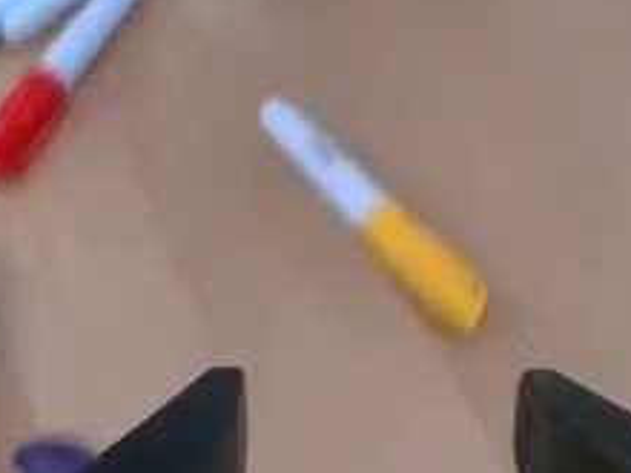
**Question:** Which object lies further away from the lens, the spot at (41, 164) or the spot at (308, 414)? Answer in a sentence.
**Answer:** The spot at (41, 164) is deeper.

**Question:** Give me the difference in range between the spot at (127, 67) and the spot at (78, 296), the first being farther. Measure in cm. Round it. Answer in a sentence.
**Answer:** The spot at (127, 67) is 4cm farther back.

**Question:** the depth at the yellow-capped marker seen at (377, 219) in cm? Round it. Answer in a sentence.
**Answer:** I'd say 23cm.

